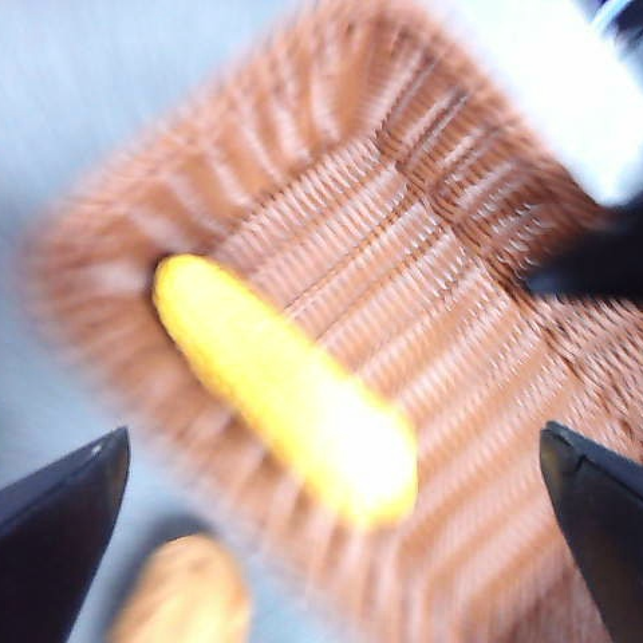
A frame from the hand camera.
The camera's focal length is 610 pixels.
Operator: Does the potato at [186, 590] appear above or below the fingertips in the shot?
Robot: The potato at [186, 590] appears below the fingertips in the shot.
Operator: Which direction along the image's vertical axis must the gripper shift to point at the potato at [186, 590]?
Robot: In image space, the end effector points at the potato at [186, 590] after moving down.
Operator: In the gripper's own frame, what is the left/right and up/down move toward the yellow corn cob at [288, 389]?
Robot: The in-plane displacement from the gripper axis to the yellow corn cob at [288, 389] amounts to 2.2 centimetres to the left and 5.6 centimetres down.
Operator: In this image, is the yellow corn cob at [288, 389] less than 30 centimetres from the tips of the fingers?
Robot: yes
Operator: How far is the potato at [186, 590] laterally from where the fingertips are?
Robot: The left/right displacement of the potato at [186, 590] relative to the tool tip is 6.8 centimetres to the left.
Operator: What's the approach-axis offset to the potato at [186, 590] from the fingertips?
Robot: Depth-wise, along the approach, the potato at [186, 590] lies in front of the fingers by 10.3 centimetres.
